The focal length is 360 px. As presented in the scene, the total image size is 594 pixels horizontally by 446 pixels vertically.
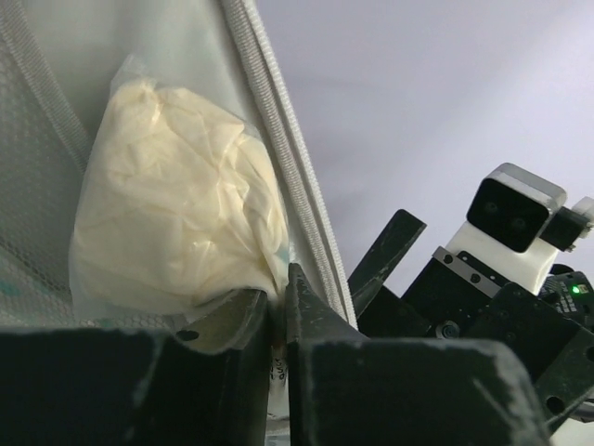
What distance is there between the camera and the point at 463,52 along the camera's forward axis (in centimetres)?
48.3

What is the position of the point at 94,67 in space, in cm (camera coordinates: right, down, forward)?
(-7.0, -5.5, 12.5)

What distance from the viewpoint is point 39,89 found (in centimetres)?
12.6

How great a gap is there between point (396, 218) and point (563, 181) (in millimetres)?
470

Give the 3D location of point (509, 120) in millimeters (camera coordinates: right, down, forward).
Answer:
(308, -151, 519)

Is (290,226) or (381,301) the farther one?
(381,301)

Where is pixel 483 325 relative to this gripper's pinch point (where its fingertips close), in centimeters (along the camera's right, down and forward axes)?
(11.7, 4.2, 6.4)

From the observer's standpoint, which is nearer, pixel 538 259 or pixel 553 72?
pixel 538 259

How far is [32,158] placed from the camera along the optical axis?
138 millimetres

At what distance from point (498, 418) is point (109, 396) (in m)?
0.03

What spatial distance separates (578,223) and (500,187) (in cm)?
4.4

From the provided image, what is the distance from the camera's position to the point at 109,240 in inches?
4.48

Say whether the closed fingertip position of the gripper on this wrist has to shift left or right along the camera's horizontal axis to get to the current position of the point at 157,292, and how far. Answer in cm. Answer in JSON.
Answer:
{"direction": "left", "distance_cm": 3.8}

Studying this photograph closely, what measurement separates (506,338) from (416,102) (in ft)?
1.34

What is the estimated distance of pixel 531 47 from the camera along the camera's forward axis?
0.47m

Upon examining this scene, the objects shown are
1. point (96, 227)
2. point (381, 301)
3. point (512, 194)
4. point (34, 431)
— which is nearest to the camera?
point (34, 431)

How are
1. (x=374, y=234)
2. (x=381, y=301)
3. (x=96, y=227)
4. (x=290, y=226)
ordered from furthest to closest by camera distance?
(x=374, y=234), (x=381, y=301), (x=290, y=226), (x=96, y=227)

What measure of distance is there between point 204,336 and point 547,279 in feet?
0.95

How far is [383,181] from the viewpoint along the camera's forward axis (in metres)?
0.60

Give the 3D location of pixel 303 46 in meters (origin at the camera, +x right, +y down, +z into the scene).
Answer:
(0.012, -0.254, 0.514)

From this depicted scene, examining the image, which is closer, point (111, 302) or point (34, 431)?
point (34, 431)

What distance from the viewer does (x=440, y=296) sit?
0.797 feet

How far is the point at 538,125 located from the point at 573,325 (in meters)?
0.43

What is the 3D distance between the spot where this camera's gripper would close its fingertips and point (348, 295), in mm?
36

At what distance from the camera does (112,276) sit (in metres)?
0.12

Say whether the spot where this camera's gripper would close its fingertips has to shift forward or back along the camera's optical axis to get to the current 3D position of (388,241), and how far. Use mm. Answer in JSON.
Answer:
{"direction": "forward", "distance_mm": 89}

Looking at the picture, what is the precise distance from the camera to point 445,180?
1.918ft
